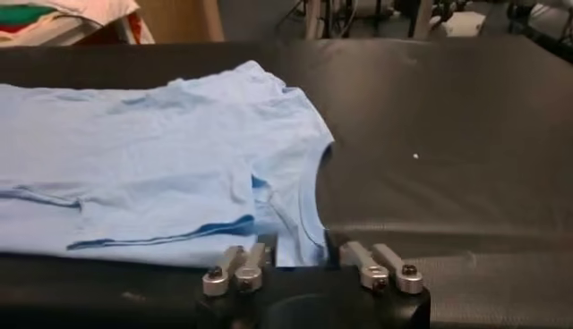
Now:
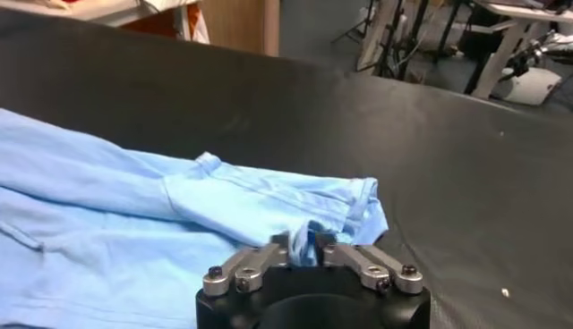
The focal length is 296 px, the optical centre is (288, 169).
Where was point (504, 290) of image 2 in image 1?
[418, 159]
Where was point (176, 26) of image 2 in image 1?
[122, 37]
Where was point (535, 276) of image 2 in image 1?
[439, 147]
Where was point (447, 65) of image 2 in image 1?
[387, 27]
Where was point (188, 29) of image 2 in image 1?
[133, 38]
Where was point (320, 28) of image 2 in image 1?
[260, 15]
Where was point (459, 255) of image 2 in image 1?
[387, 146]
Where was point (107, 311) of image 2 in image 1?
[146, 225]
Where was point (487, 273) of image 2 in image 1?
[407, 152]
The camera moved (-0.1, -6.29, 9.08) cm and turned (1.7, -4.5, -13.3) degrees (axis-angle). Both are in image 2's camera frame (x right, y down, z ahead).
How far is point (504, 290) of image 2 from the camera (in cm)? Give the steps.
Same point in image 1: (418, 159)
Lens distortion: small
Without the rotation = (418, 159) rotated by (-1.7, 4.5, 13.3) degrees = (444, 202)
Parallax in y = 202 - 290 = -88 px
Pixels from centre = 202 - 169 = 33 px
Depth = (focal length · move down - pixels from centre · move ahead) / parallax = (296 · (-6.29) - 33 · 9.08) / (-88) = (-1861.84 - 299.64) / (-88) = -2161.48 / (-88) = 24.6 cm
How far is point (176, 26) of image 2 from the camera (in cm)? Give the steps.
Same point in image 1: (122, 37)
Lens distortion: small
Without the rotation = (122, 37) rotated by (-1.7, 4.5, 13.3) degrees = (185, 22)
Parallax in x = 185 - 176 = 9 px, too small to triangulate
Estimated depth ≈ 114.2 cm
